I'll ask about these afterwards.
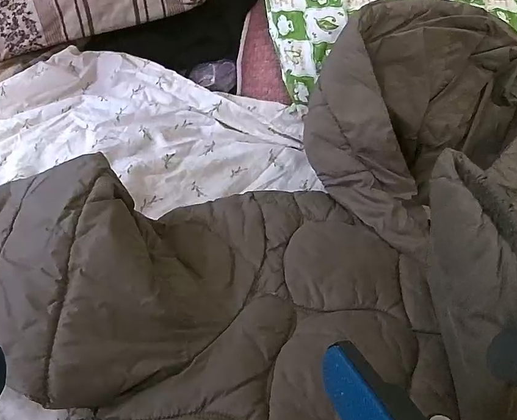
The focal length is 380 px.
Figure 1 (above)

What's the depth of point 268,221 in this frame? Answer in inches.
12.3 in.

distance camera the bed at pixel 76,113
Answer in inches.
16.3 in.

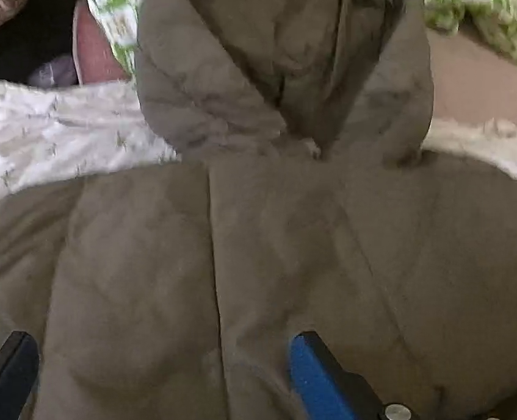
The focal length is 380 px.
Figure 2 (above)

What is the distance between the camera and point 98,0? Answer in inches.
12.8 in.

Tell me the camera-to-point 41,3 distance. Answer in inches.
15.6 in.

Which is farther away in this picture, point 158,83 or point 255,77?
Point 255,77.

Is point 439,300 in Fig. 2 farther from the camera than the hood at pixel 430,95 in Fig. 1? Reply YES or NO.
NO.

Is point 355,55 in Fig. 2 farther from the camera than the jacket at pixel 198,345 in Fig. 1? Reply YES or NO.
YES.

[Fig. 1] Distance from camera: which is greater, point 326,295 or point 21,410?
Point 326,295.

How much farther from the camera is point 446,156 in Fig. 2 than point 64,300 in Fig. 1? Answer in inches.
7.0 in.

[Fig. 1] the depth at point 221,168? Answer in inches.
16.1 in.

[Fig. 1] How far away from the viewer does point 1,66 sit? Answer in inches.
16.4 in.

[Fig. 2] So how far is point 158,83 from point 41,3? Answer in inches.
11.9 in.

